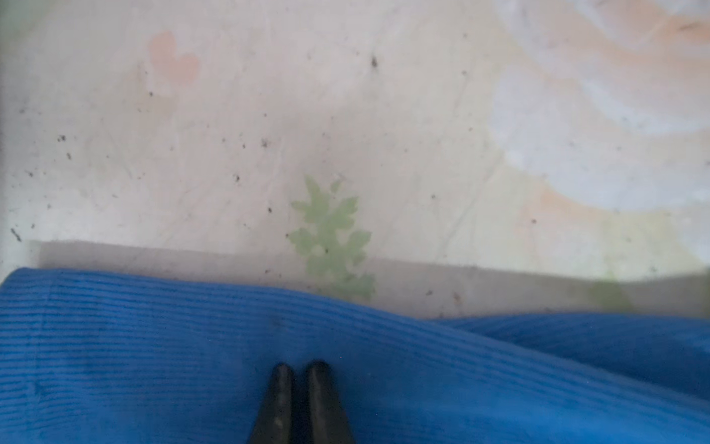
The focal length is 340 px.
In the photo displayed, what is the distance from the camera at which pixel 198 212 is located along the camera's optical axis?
9.3 cm

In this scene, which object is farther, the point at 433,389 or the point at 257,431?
the point at 433,389

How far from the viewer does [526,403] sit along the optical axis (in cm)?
9.3

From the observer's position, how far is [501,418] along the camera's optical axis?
9.5 cm

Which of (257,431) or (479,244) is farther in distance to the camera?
(479,244)

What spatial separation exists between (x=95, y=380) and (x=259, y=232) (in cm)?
5.9

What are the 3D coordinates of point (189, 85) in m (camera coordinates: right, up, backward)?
(-0.047, 0.036, -0.087)

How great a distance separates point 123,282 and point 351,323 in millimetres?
65

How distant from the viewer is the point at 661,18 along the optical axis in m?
0.089

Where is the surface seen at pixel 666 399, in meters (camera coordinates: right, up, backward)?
(0.070, -0.037, -0.094)

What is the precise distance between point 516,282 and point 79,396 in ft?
0.401

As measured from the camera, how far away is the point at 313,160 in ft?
0.300

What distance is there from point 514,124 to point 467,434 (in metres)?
0.075

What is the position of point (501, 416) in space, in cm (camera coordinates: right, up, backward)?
(3.5, -4.5, -9.5)

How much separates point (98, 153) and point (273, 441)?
0.087m

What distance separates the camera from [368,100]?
0.293ft

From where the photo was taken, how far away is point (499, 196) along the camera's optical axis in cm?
9.4

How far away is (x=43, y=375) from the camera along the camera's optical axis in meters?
0.085

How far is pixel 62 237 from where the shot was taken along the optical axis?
9.3cm

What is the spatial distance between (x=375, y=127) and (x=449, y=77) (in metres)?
0.022
